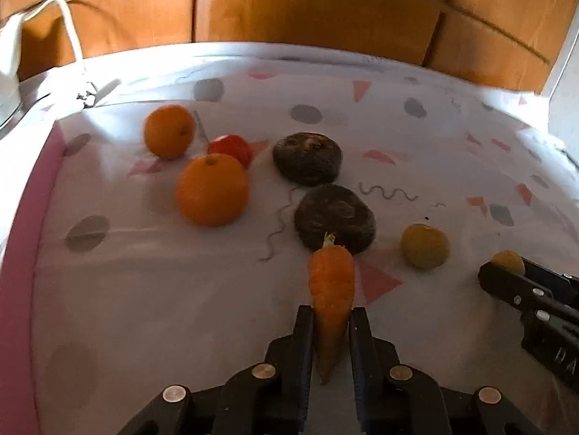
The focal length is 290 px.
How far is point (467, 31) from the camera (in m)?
0.394
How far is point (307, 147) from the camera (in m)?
0.185
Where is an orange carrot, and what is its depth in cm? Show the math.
Position in the image: (330, 266)
Edges: (314, 309), (351, 309)
Apparent span = 351 - 314 = 37 px
Physical span: about 1.5 cm
Distance from the camera = focal length * physical span / apparent span = 290 * 1.5 / 37 = 11.8 cm
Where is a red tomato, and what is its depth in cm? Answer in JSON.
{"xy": [235, 146], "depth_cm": 17.4}
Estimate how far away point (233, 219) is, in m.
0.155
